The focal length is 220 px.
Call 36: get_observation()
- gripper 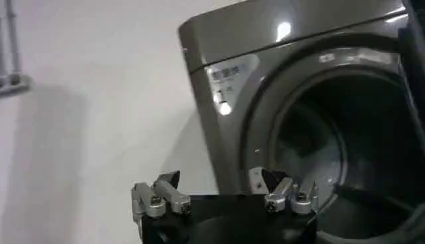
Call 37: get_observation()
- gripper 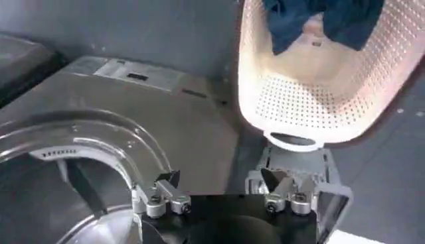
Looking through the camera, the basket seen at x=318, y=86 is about 56.2 centimetres away.
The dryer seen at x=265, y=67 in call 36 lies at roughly 50.6 centimetres from the camera.
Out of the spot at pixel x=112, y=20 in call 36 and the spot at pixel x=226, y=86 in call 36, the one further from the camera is the spot at pixel x=112, y=20 in call 36.
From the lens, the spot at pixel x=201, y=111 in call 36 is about 52.0 centimetres away.
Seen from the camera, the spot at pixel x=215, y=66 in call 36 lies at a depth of 51.1 centimetres.
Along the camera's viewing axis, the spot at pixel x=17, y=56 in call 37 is 72.9 centimetres out.
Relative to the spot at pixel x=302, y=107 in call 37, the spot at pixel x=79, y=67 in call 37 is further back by 15.8 centimetres.
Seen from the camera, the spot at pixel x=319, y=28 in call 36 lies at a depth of 52.7 centimetres.
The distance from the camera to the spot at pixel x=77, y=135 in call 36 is 114.6 centimetres.
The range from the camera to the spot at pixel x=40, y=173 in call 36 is 111.7 centimetres.
